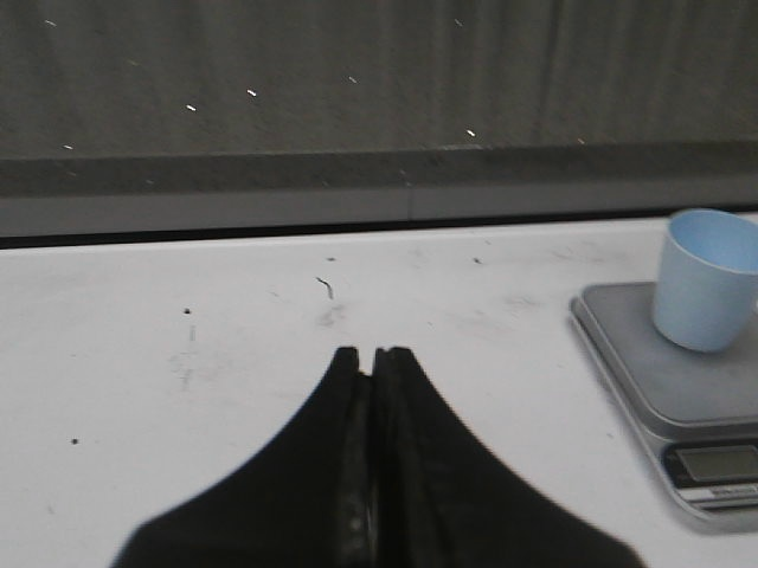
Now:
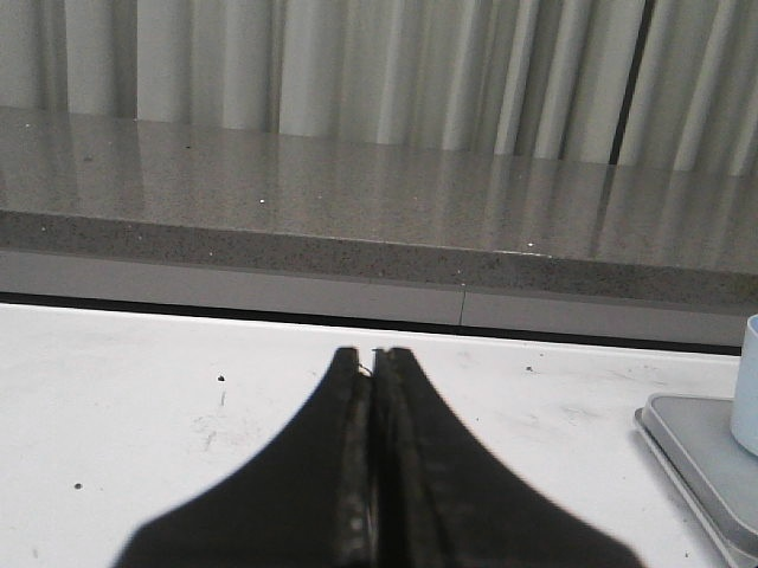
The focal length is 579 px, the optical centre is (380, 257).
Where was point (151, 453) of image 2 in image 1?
[133, 402]
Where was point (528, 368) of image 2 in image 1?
[475, 260]
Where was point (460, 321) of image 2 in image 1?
[409, 215]
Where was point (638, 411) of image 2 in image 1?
[573, 301]
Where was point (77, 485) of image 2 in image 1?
[74, 441]
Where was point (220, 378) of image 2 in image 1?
[186, 310]
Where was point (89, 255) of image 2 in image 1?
[23, 196]
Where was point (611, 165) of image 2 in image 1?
out of view
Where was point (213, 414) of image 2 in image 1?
[185, 352]
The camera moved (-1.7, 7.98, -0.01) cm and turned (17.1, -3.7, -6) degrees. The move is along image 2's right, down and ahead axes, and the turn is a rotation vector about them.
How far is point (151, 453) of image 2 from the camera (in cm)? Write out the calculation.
In image 1: (133, 402)
Lens distortion: small
With the camera's turn undone = (133, 402) rotated by (-17.1, 3.7, 6) degrees = (125, 570)
Disparity in y = 570 - 453 = 117 px
Pixels from centre = 570 - 257 = 313 px
Depth = (focal length * move down - pixels from centre * move ahead) / disparity = (579 * 7.98 - 313 * (-0.01)) / 117 = (4620.42 - (-3.13)) / 117 = 4623.55 / 117 = 39.5 cm
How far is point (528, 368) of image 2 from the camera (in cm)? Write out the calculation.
In image 1: (475, 260)
Lens distortion: small
With the camera's turn undone = (475, 260) rotated by (-17.1, 3.7, 6) degrees = (510, 452)
Disparity in y = 452 - 368 = 84 px
Pixels from centre = 452 - 257 = 195 px
Depth = (focal length * move down - pixels from centre * move ahead) / disparity = (579 * 7.98 - 195 * (-0.01)) / 84 = (4620.42 - (-1.95)) / 84 = 4622.37 / 84 = 55.0 cm
